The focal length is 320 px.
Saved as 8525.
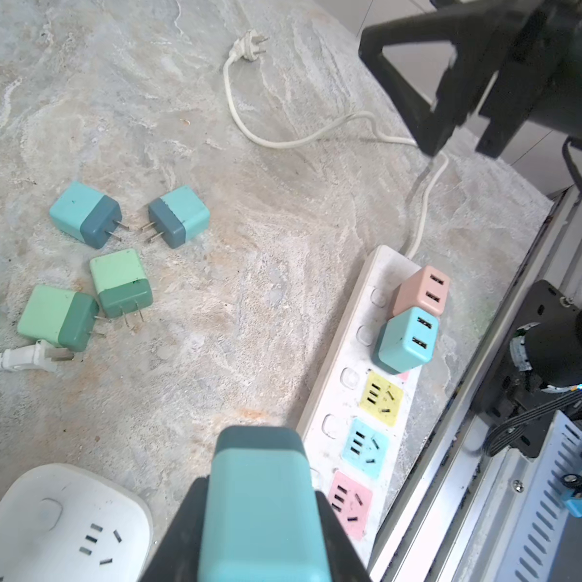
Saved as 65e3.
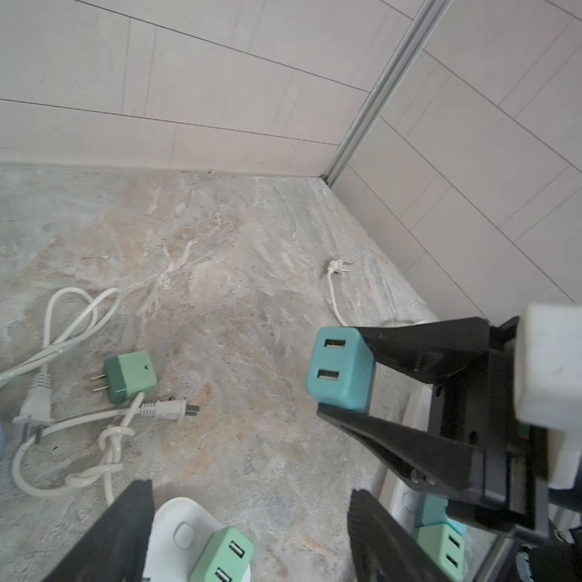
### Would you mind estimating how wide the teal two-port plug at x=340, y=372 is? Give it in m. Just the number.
0.038

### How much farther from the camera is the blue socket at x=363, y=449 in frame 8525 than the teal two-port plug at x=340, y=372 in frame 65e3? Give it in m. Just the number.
0.081

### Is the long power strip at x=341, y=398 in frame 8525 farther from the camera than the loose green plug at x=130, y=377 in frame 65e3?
No.

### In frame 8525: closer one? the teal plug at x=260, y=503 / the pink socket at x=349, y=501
teal plug

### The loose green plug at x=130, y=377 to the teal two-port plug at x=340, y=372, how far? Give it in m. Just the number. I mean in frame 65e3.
0.232

